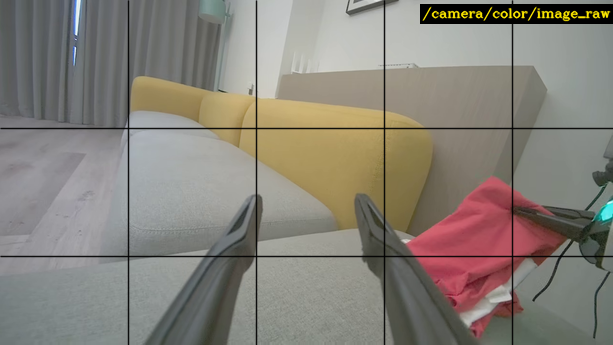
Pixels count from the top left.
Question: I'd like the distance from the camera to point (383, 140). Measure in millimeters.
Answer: Approx. 687mm.

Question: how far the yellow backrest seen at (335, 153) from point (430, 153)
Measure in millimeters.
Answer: Approx. 322mm.

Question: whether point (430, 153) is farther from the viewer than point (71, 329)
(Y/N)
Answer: Y.

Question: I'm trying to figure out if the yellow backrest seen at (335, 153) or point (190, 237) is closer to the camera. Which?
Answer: Point (190, 237).

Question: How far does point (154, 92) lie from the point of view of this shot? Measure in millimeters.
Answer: Approx. 2201mm.

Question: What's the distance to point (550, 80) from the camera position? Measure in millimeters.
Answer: Approx. 770mm.

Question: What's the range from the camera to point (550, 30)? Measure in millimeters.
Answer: Approx. 769mm.

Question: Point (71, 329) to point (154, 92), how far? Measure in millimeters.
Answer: Approx. 2572mm.

